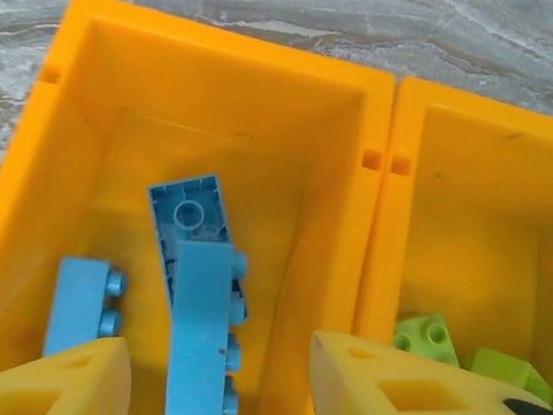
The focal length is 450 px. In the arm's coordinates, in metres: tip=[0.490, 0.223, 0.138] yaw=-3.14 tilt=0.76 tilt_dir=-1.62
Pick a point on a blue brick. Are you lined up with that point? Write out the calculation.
Blue brick: pixel (199, 323)
Where the gripper would land if lowered straight down: (210, 347)
Gap right in the image ~ -0.003 m
Gap up in the image ~ 0.008 m
Image right, in the arm's axes = (cos(yaw), sin(yaw)) = (cos(-3.14), sin(-3.14)) = (-1.000, -0.002)
Image up, in the arm's axes = (-sin(yaw), cos(yaw)) = (0.002, -1.000)
Move = gap right * image right + gap up * image up = -0.003 * (-1.000, -0.002) + 0.008 * (0.002, -1.000) = (0.003, -0.008) m
Target = tip + move = (0.490, 0.223) + (0.003, -0.008) = (0.493, 0.215) m
Length of the move = sqrt(0.003**2 + (-0.008)**2) = 0.009 m
Lined up (within 0.02 m)? 0.009 < 0.02, so yes
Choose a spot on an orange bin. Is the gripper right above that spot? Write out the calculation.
Orange bin: pixel (190, 35)
Where the gripper would land if lowered straight down: (210, 347)
Gap right in the image ~ -0.006 m
Gap up in the image ~ 0.105 m
Image right, in the arm's axes = (cos(yaw), sin(yaw)) = (cos(-3.14), sin(-3.14)) = (-1.000, -0.002)
Image up, in the arm's axes = (-sin(yaw), cos(yaw)) = (0.002, -1.000)
Move = gap right * image right + gap up * image up = -0.006 * (-1.000, -0.002) + 0.105 * (0.002, -1.000) = (0.006, -0.105) m
Target = tip + move = (0.490, 0.223) + (0.006, -0.105) = (0.496, 0.118) m
Length of the move = sqrt(0.006**2 + (-0.105)**2) = 0.105 m
Lined up (within 0.02 m)? 0.105 >= 0.02, so no
